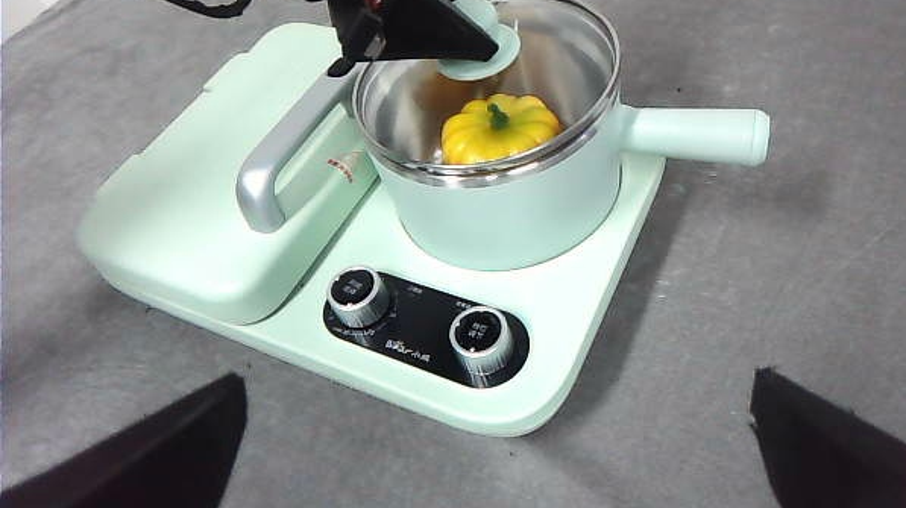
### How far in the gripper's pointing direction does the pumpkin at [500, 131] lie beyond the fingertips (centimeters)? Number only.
31.4

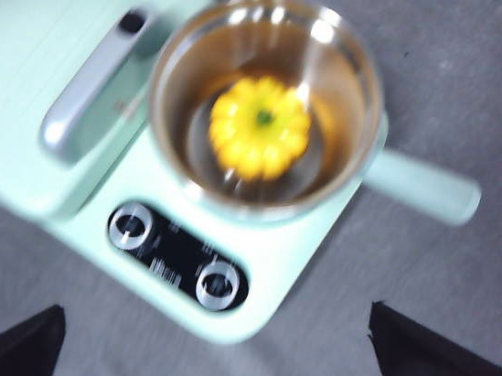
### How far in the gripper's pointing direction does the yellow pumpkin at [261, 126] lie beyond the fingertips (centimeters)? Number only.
20.3

